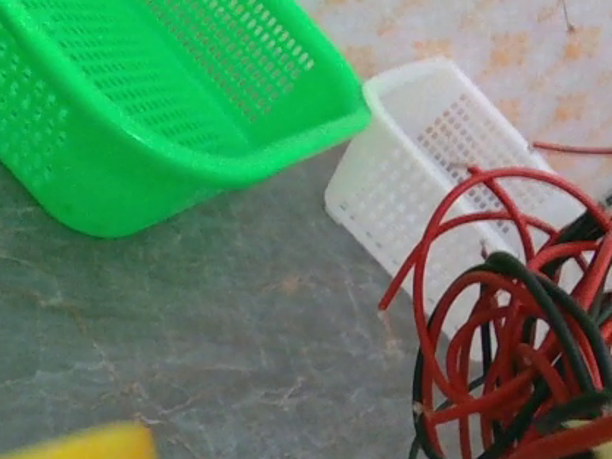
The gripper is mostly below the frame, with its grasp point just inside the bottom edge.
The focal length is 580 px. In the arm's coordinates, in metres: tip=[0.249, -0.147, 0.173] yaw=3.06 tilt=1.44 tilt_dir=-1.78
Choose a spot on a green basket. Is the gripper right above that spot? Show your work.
Green basket: at (101, 31)
Going straight down, the gripper lands: below the picture
Gap right in the picture: about -0.110 m
Gap up in the picture: about 0.361 m
Picture right, in the arm's axes = (cos(yaw), sin(yaw)) = (cos(3.06), sin(3.06)) = (-0.997, 0.082)
Picture up, in the arm's axes = (-sin(yaw), cos(yaw)) = (-0.082, -0.997)
Move = gap right * picture right + gap up * picture up = -0.110 * (-0.997, 0.082) + 0.361 * (-0.082, -0.997) = (0.080, -0.369) m
New position = tip + move = (0.249, -0.147) + (0.080, -0.369) = (0.329, -0.516) m
Length of the move = sqrt(0.080^2 + (-0.369)^2) = 0.378 m
Lined up (within 0.02 m)? 0.378 >= 0.02, so no
